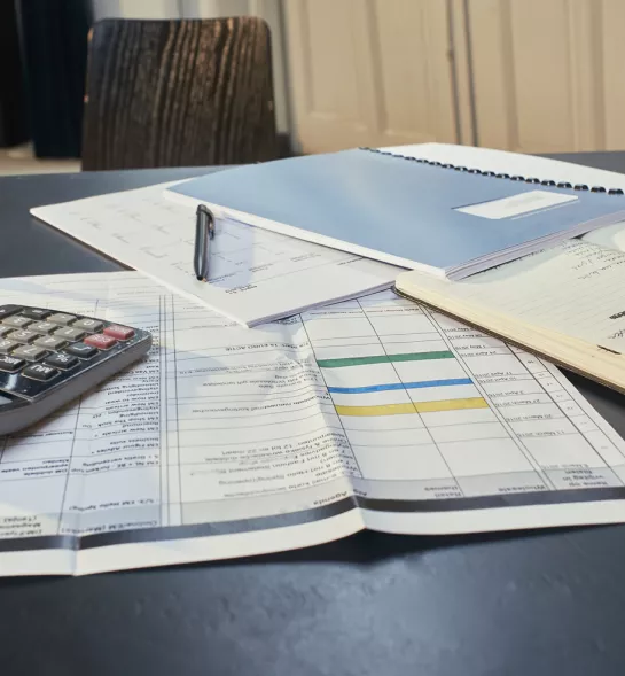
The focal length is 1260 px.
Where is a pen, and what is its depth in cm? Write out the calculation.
Location: (202, 241)
Edges: (200, 280), (203, 204)
Span in the image = √((203 - 200)² + (280 - 204)²) = 76 px
Physical span ≈ 5.7 cm
Distance = focal length · physical span / span in the image = 1260 · 5.7 / 76 = 94.5 cm
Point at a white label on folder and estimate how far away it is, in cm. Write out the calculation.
Location: (517, 204)
Edges: (456, 210), (576, 195)
Span in the image = √((576 - 456)² + (210 - 195)²) = 121 px
Physical span ≈ 9.3 cm
Distance = focal length · physical span / span in the image = 1260 · 9.3 / 121 = 96.8 cm
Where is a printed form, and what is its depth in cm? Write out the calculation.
Location: (234, 255)
Edges: (31, 210), (389, 286)
Span in the image = √((389 - 31)² + (286 - 210)²) = 366 px
Physical span ≈ 27.3 cm
Distance = focal length · physical span / span in the image = 1260 · 27.3 / 366 = 94.0 cm
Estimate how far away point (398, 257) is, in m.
0.885
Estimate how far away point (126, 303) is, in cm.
86.2
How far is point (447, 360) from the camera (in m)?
0.751
